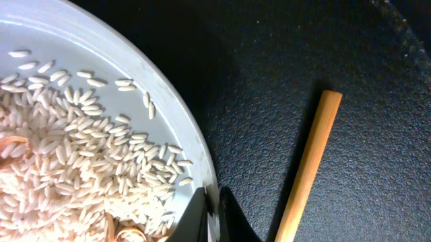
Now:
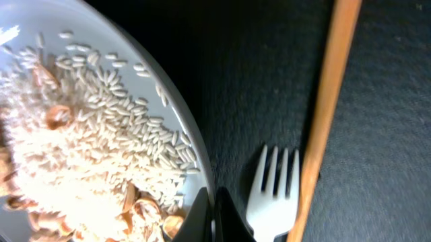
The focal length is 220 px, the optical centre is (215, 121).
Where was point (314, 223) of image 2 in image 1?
out of view
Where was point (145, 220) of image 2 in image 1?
out of view
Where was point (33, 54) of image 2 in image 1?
out of view
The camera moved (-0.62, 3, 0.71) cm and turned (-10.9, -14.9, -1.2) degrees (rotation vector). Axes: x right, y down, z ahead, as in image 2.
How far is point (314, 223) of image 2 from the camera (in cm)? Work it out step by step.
Match in image 1: out of view, so can't triangulate
Depth by eye ≈ 12.7 cm
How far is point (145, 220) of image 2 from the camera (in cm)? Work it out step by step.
Match in image 1: out of view, so can't triangulate
Depth by eye ≈ 12.2 cm
